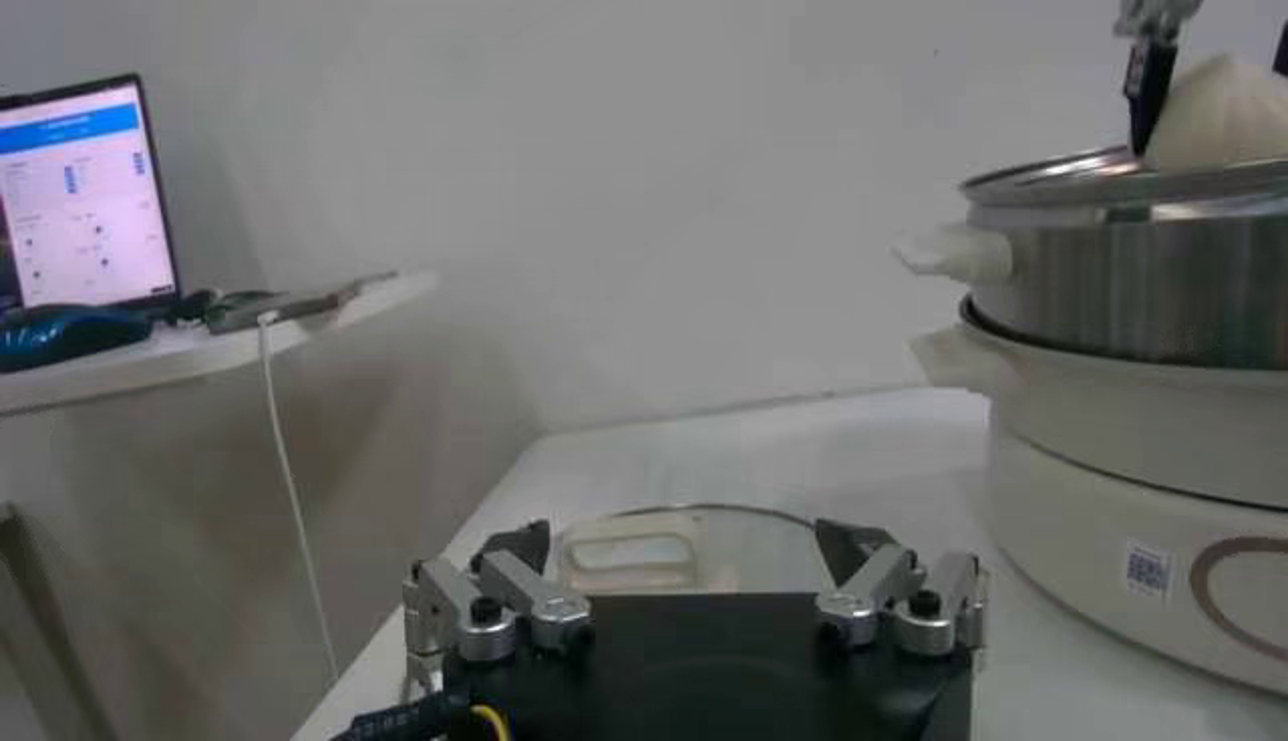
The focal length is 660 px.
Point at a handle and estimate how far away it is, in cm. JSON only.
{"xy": [962, 252], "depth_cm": 32.4}
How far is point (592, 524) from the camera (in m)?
0.396
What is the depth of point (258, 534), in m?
0.889
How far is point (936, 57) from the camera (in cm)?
61.4
